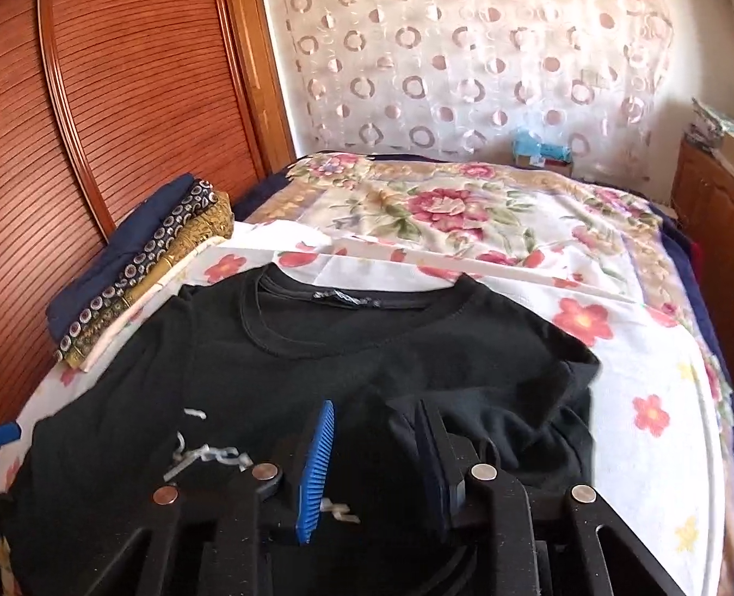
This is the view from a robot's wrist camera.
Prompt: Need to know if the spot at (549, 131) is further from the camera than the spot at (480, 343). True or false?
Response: True.

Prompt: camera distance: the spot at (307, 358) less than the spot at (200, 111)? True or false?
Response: True.

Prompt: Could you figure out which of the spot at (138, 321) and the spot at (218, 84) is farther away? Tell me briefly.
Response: the spot at (218, 84)

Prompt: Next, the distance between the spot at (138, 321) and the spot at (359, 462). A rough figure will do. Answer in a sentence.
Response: My estimate is 298 mm.

